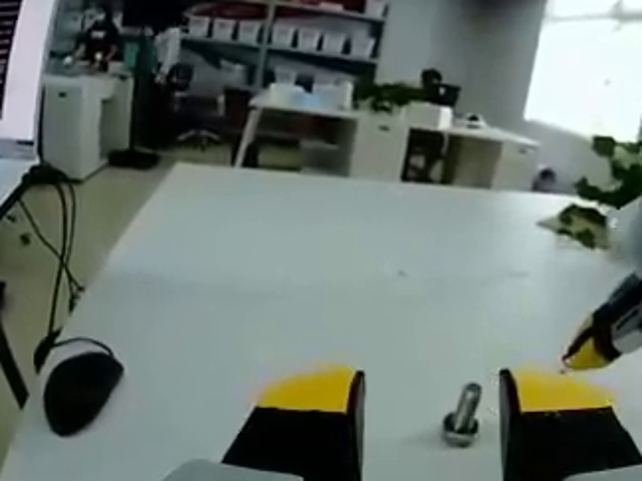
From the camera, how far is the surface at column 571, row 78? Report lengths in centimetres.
About 331.7 centimetres.
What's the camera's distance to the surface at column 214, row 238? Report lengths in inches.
Somewhere near 29.4 inches.
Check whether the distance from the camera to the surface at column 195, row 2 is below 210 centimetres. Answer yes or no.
No.
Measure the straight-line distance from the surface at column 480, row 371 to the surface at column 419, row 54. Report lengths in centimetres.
About 557.4 centimetres apart.
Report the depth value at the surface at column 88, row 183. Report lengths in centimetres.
Looks like 325.2 centimetres.
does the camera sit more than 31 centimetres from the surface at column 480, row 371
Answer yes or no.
Yes.
